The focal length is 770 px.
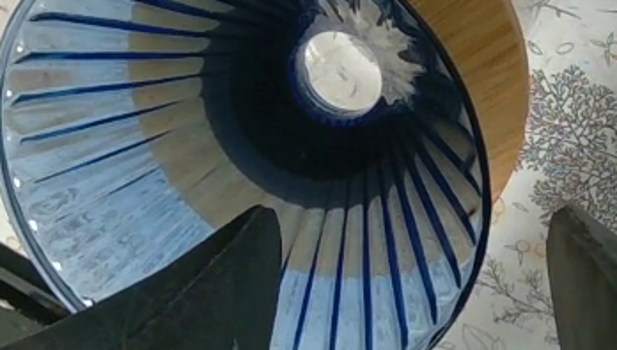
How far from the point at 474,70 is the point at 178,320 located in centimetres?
9.7

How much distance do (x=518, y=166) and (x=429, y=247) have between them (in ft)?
0.62

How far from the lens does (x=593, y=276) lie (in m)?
0.11

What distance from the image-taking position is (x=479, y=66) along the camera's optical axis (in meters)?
0.17

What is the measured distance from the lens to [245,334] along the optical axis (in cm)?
12.3

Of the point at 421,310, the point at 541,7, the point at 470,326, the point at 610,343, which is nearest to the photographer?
the point at 610,343

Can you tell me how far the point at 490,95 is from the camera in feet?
0.54

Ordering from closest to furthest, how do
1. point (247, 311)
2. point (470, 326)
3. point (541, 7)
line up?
point (247, 311)
point (541, 7)
point (470, 326)

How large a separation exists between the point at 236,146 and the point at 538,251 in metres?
0.20

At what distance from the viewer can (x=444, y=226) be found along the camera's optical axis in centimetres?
15.1

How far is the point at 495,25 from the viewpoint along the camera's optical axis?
16.6cm

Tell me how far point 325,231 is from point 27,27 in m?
0.08

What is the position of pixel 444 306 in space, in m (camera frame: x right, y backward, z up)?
(0.025, -0.142, -0.024)

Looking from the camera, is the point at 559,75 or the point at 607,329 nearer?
the point at 607,329

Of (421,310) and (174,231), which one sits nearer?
(421,310)

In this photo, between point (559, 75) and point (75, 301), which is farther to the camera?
point (559, 75)

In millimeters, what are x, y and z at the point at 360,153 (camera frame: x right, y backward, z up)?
(14, -195, 6)

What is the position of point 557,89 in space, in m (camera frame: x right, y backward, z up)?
(0.105, -0.310, 0.036)

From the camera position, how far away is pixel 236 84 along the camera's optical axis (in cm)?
19.2

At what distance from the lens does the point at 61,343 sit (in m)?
0.09

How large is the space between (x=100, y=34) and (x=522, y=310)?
262 millimetres

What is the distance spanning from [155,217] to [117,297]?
3.06 inches

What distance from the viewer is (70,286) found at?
0.531 ft
